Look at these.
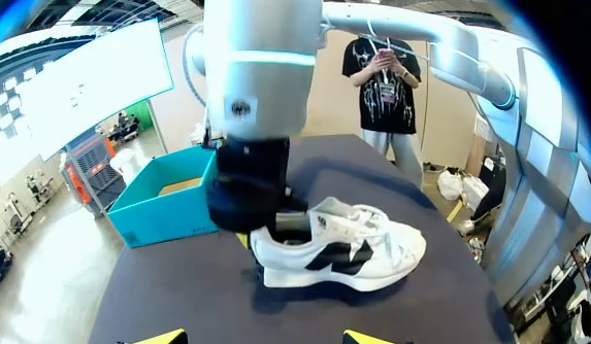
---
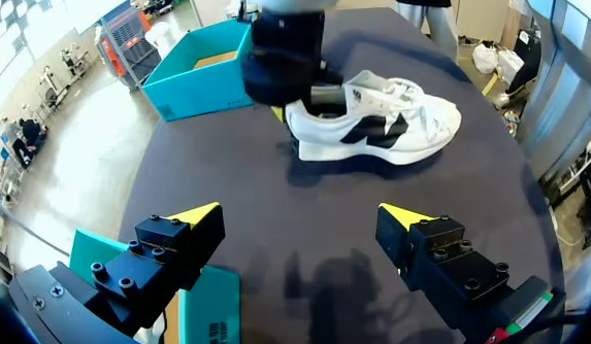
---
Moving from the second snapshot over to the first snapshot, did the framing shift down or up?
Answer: up
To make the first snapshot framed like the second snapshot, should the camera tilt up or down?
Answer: down
